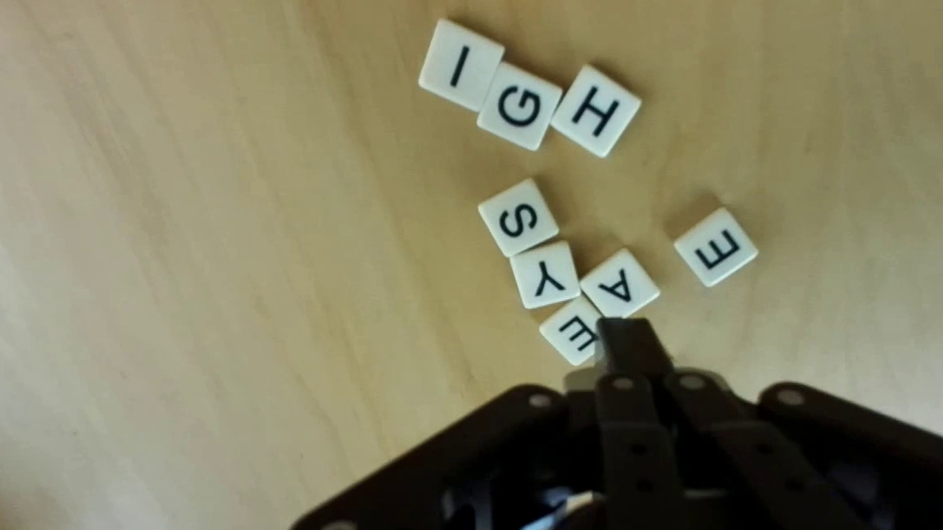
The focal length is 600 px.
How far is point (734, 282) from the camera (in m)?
0.189
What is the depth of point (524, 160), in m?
0.177
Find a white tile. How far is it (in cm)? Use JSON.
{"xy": [462, 60], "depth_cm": 16.3}
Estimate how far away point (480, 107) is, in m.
0.167
